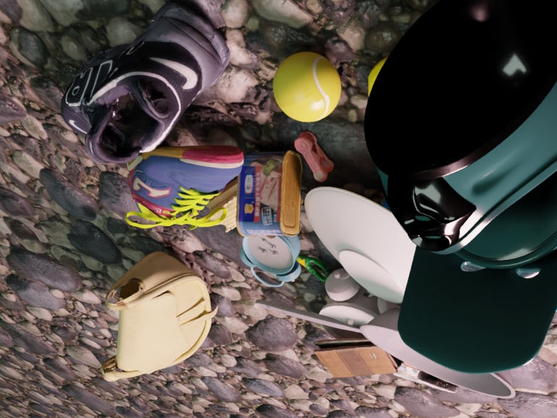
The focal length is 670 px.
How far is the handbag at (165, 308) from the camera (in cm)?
103.1
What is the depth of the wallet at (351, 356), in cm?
97.0
